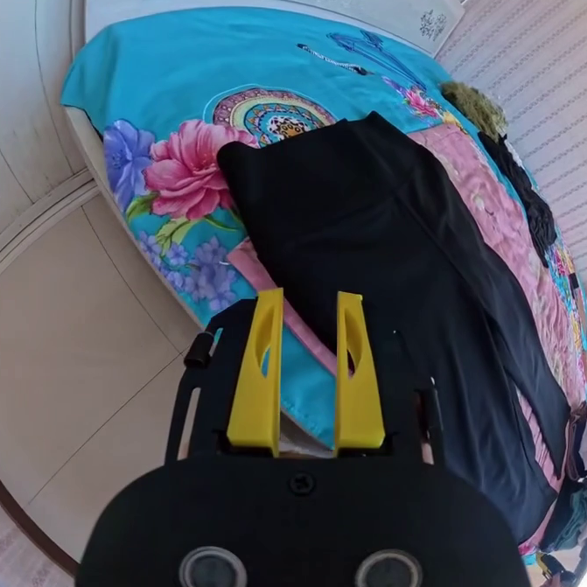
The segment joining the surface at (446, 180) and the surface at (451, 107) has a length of eighty-four centimetres.
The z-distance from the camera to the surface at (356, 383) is seven centimetres.
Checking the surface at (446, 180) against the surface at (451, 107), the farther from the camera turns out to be the surface at (451, 107).
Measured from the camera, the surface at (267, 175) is twenty-four centimetres away.
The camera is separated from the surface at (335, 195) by twenty-six centimetres.
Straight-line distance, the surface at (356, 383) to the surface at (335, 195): twenty-four centimetres.
